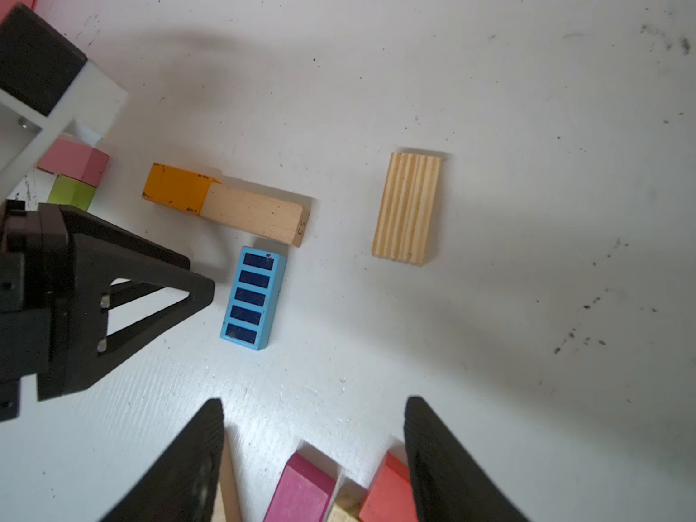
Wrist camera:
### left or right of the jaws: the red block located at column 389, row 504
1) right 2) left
1

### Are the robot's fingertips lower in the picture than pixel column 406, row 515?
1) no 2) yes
1

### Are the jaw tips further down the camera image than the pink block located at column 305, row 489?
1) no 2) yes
1

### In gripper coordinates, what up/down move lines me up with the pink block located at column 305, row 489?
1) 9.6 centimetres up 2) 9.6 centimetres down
2

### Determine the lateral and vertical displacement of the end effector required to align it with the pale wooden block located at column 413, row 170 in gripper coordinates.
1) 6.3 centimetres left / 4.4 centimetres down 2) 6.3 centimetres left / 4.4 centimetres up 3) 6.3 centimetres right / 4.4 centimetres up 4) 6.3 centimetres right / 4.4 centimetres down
3

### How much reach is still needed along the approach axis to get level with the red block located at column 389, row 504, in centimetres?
2.1 centimetres

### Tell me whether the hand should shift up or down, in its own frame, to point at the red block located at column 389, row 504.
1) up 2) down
2

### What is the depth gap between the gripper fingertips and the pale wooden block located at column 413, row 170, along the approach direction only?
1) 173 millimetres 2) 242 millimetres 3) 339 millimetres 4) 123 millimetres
4

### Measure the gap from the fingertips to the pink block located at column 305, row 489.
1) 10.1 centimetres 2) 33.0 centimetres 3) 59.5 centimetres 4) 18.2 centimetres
1

